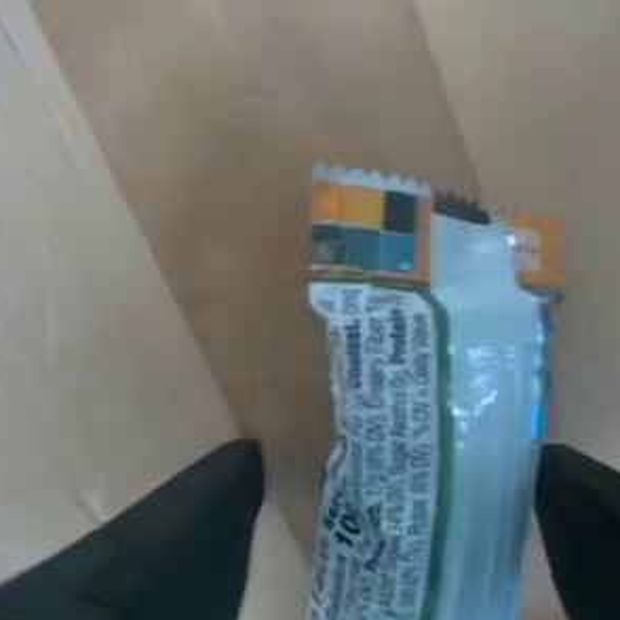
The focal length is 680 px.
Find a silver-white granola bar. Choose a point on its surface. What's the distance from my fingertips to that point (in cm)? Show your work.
Where the fingertips would meet: at (393, 495), depth ≈ 10.9 cm
Silver-white granola bar: at (424, 424), depth ≈ 8.1 cm
Ahead = object depth - fingertip depth = 8.1 - 10.9 = -2.8 cm
Right of the fingertips ≈ 0.1 cm
Down from the fingertips ≈ -1.3 cm
Distance = sqrt(ahead^2 + right^2 + down^2) = sqrt((-2.8)^2 + 0.1^2 + (-1.3)^2) = 3.1 cm
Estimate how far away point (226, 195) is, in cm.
9.5
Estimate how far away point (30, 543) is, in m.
0.11
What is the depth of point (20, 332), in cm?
9.7
